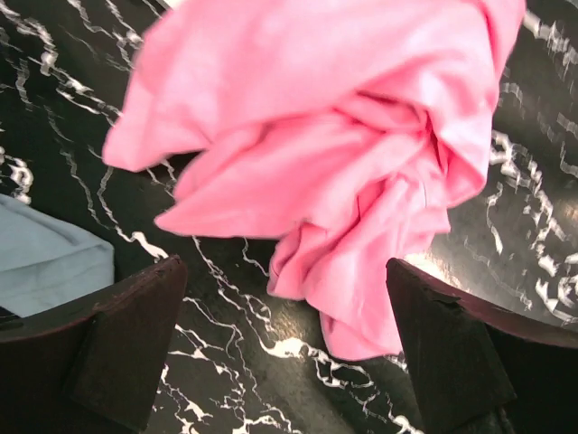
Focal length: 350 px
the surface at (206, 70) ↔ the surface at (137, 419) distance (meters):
0.209
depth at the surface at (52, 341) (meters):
0.066
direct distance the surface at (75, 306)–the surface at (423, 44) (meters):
0.190
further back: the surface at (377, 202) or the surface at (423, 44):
surface at (377, 202)
